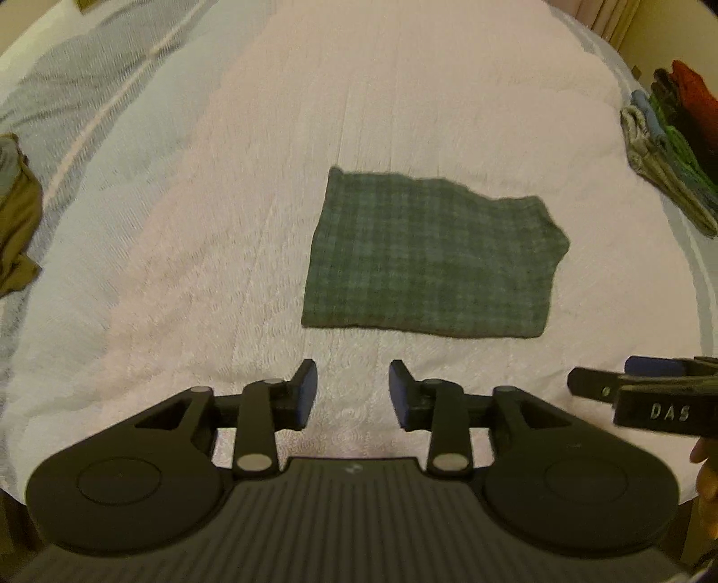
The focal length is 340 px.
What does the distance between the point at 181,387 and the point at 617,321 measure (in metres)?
0.483

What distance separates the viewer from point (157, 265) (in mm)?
333

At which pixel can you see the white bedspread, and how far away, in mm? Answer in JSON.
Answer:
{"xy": [225, 269], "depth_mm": 329}

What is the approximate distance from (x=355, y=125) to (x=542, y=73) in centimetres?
43.1

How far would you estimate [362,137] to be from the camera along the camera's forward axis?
0.393 metres

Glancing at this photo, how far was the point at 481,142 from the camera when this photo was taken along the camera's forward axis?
0.394 m

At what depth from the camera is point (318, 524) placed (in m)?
0.045

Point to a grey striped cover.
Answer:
(90, 90)

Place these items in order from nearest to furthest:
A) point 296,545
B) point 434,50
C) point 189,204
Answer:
point 296,545 < point 189,204 < point 434,50

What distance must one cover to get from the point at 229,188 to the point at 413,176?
8.60 inches

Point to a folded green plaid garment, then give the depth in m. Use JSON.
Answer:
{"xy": [431, 260], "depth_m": 0.324}

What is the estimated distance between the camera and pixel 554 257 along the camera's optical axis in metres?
0.328

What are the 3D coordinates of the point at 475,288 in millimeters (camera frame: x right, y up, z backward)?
(120, -2, -313)

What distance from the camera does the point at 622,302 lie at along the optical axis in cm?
31.0

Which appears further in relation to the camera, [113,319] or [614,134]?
[614,134]

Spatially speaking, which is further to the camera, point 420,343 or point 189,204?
point 189,204

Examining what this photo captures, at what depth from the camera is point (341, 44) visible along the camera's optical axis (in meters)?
0.491

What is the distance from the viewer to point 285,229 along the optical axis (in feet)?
1.130

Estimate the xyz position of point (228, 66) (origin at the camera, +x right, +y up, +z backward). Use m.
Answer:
(-0.225, 0.395, -0.472)

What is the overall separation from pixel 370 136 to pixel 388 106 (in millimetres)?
71
